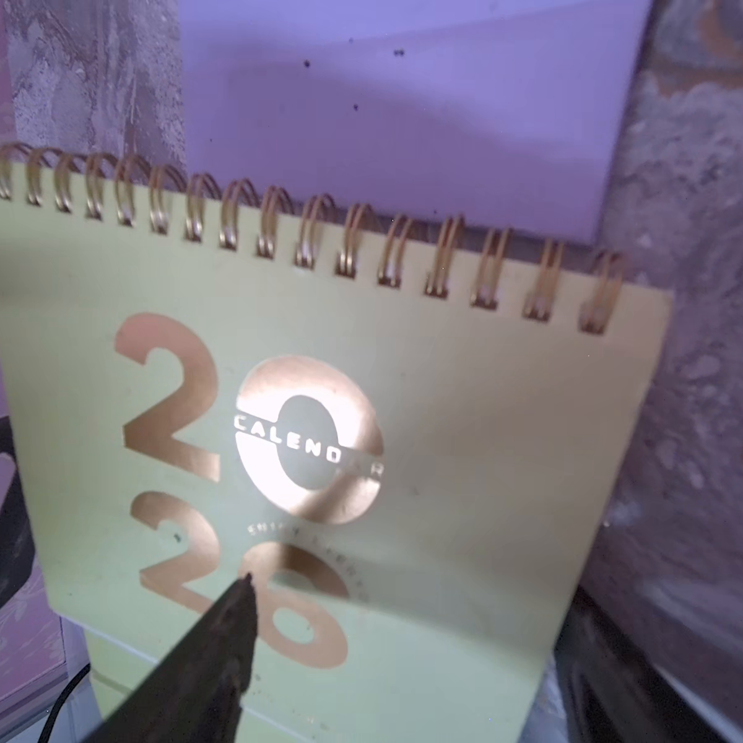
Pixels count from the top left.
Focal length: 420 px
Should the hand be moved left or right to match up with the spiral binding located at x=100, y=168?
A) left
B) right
A) left
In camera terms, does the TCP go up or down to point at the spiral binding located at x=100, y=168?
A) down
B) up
B) up
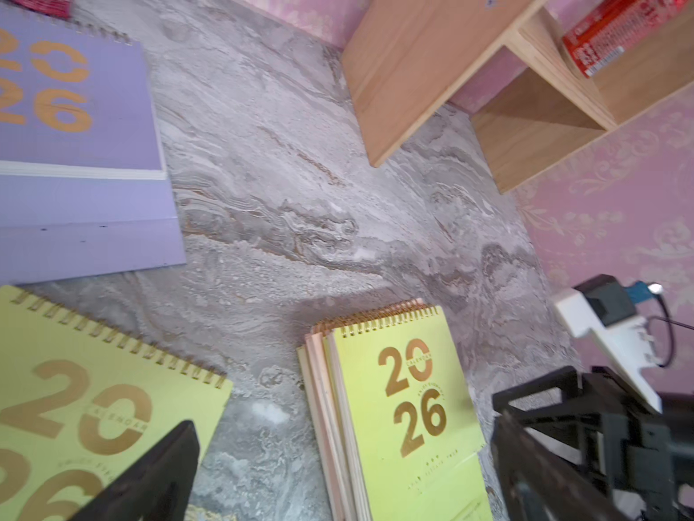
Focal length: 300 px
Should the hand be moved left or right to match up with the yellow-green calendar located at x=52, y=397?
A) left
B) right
A) left
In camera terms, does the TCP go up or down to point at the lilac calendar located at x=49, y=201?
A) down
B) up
B) up
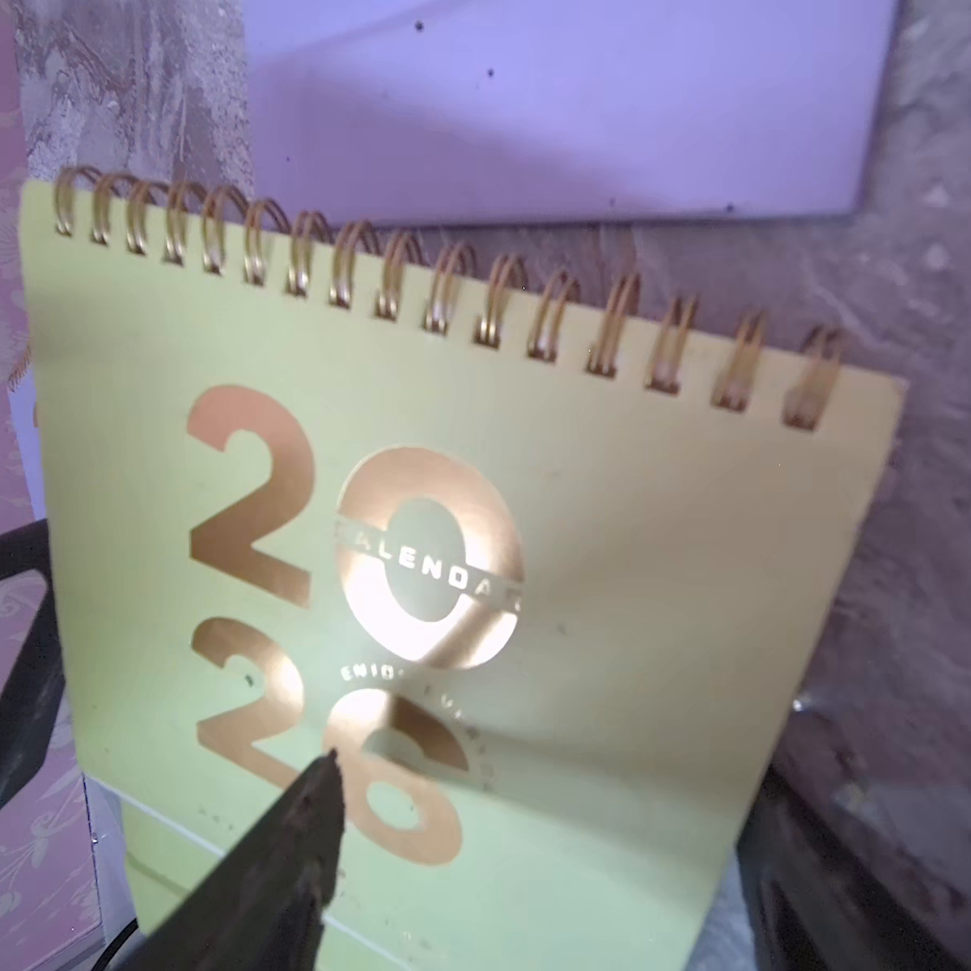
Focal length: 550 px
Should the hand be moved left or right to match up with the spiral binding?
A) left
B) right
B) right
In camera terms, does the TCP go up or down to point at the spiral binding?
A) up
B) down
A) up
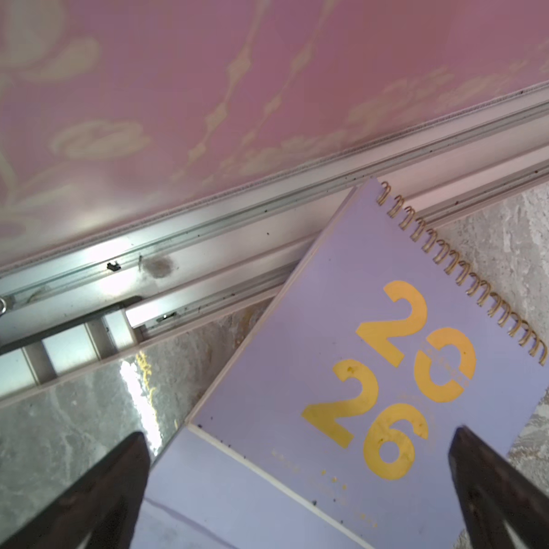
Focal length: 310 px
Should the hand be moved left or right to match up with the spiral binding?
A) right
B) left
A) right
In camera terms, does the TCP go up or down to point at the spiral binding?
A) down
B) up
B) up
